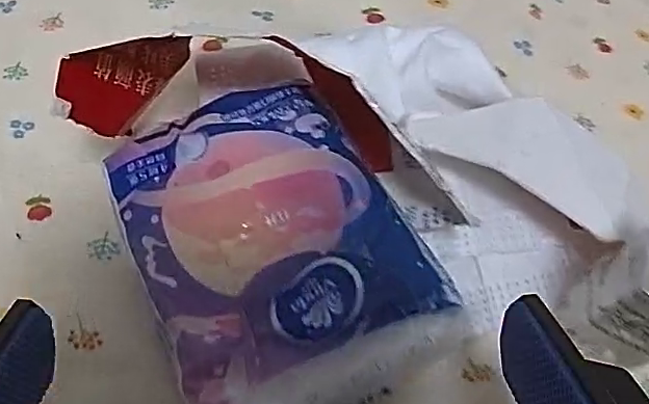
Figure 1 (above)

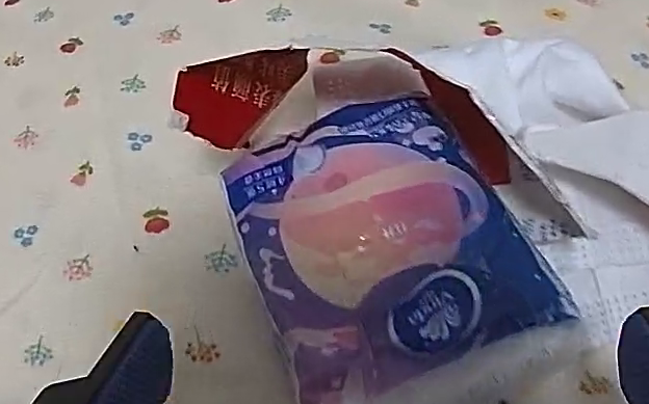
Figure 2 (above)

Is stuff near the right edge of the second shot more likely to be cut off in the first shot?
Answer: No
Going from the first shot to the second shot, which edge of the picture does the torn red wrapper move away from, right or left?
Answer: Left
